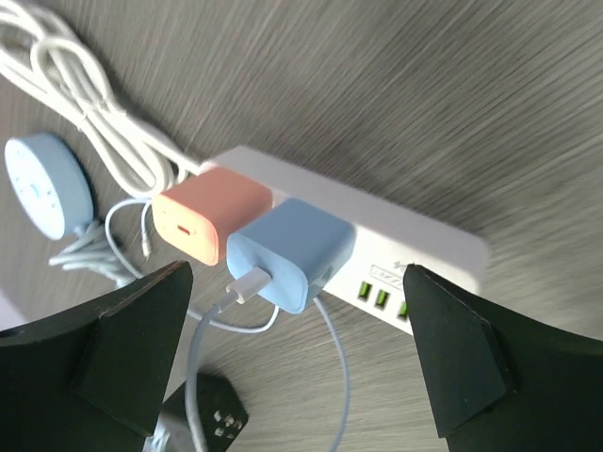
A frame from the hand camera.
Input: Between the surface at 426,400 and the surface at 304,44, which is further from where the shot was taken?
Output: the surface at 426,400
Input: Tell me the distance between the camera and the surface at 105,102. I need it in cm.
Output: 24.9 cm
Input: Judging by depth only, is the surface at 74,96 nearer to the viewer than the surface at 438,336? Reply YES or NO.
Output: NO
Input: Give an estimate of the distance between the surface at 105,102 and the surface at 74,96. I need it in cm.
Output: 2.1 cm
